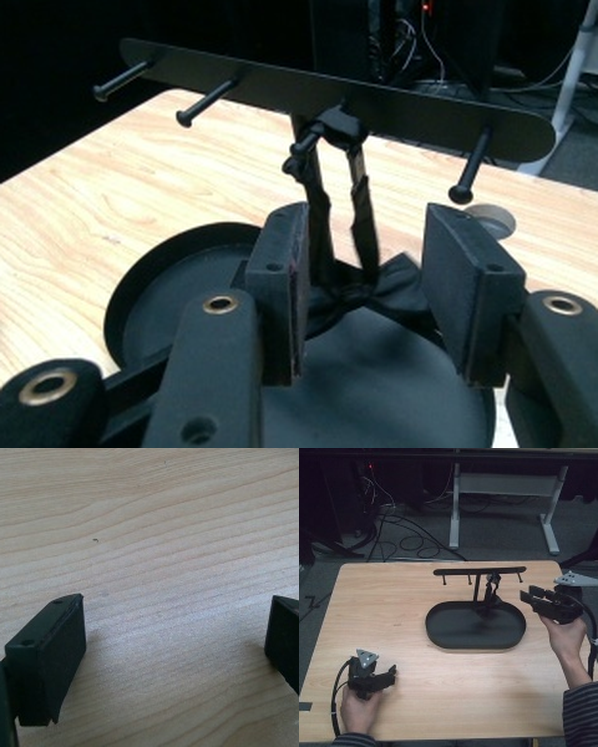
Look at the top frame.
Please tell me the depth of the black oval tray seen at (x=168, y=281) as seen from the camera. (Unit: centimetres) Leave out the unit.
38.0
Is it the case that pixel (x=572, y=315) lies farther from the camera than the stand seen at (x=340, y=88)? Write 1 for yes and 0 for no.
0
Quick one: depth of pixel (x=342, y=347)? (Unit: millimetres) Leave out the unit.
300
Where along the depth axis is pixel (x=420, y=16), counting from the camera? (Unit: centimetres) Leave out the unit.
168.1
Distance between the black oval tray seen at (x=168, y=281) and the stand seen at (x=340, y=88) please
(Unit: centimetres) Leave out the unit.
25.9
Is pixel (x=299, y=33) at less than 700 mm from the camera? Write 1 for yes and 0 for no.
0
